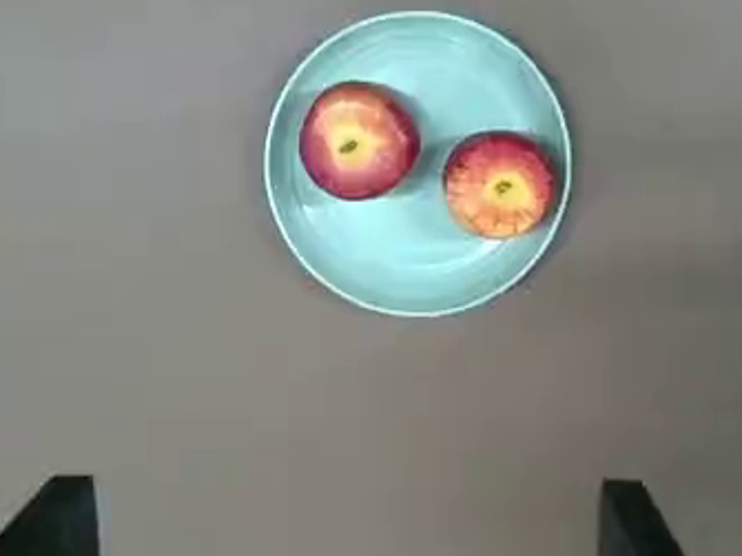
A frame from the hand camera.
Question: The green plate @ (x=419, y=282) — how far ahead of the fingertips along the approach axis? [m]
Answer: 0.424 metres

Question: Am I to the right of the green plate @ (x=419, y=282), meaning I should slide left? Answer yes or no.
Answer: no

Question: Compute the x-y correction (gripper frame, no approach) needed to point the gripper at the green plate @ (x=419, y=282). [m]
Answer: 0.016 metres right, 0.050 metres down

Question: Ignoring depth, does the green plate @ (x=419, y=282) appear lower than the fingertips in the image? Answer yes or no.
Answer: no

